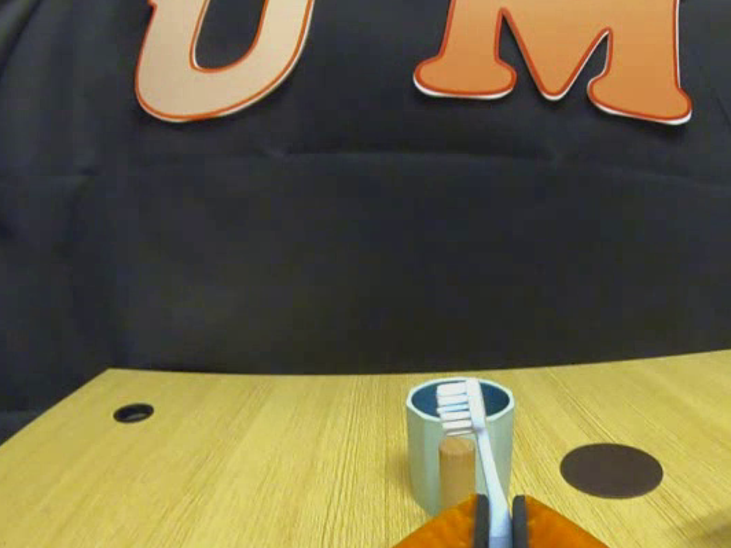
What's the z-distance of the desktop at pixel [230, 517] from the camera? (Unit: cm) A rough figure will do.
30
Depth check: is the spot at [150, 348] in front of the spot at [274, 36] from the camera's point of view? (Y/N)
N
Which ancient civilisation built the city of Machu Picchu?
Machu Picchu was built by the Inca civilisation.
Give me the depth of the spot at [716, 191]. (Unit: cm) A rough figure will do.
46
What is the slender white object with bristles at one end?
A toothbrush
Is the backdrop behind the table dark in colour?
Yes, the backdrop behind the table is dark.
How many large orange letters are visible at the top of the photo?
Two letters
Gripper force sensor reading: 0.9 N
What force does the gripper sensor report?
The gripper sensor reports a force of 0.9 N.
